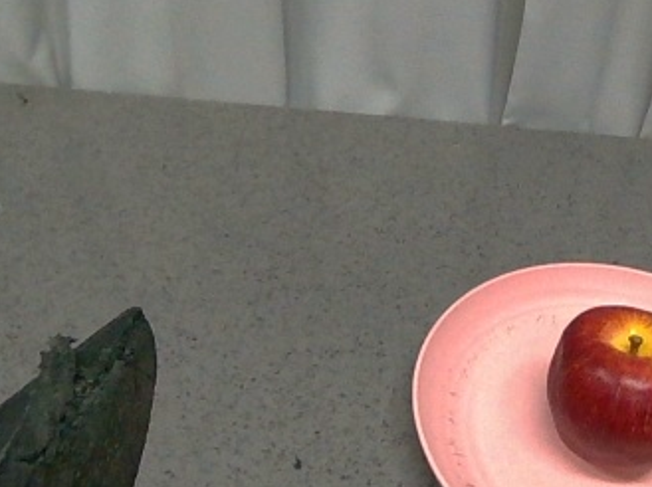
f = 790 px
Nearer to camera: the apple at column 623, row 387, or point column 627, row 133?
apple at column 623, row 387
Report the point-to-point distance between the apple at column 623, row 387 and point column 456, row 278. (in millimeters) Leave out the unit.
190
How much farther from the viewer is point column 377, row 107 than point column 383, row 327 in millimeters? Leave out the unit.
241
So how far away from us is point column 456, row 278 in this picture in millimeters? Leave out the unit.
542
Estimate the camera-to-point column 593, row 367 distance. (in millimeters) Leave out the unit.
373
